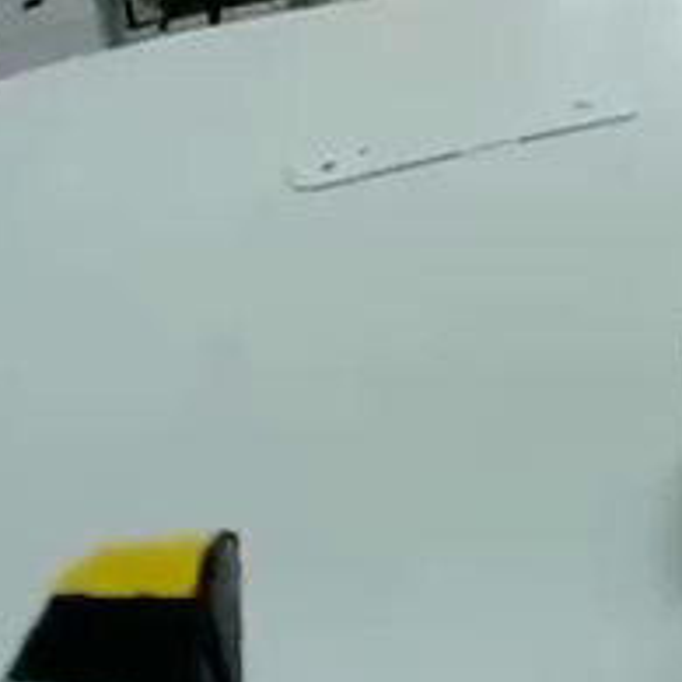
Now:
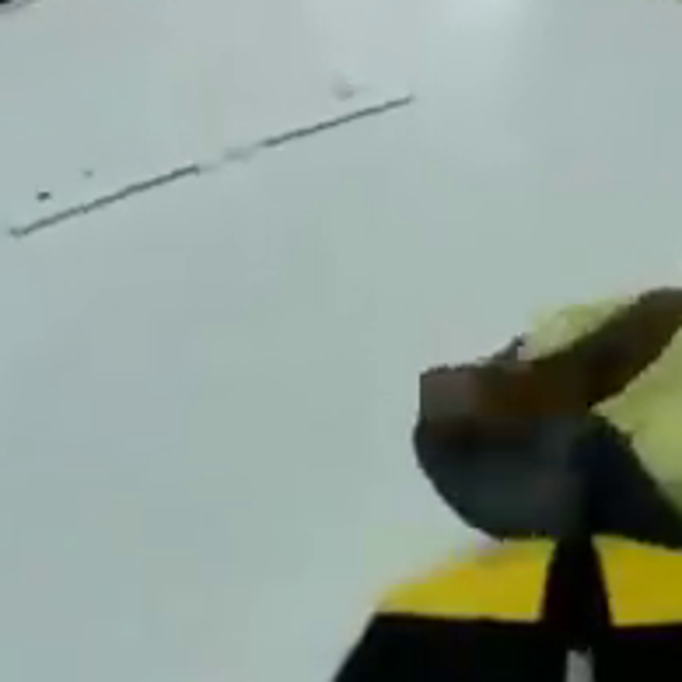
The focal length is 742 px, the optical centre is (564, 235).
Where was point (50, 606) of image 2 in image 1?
[321, 437]
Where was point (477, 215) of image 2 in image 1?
out of view
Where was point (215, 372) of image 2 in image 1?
[470, 298]
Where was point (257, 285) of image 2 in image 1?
[507, 242]
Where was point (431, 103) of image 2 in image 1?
[656, 120]
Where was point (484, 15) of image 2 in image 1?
out of view
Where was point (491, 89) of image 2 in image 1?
out of view
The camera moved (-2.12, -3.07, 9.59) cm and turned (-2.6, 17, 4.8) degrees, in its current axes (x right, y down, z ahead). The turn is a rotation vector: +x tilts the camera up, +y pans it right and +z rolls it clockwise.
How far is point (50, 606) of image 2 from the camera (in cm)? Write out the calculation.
Same point in image 1: (321, 437)
Lens distortion: too large to triangulate
Depth ≈ 17.4 cm
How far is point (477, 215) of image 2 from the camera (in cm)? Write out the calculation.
Same point in image 1: out of view, so can't triangulate
Depth ≈ 40.0 cm
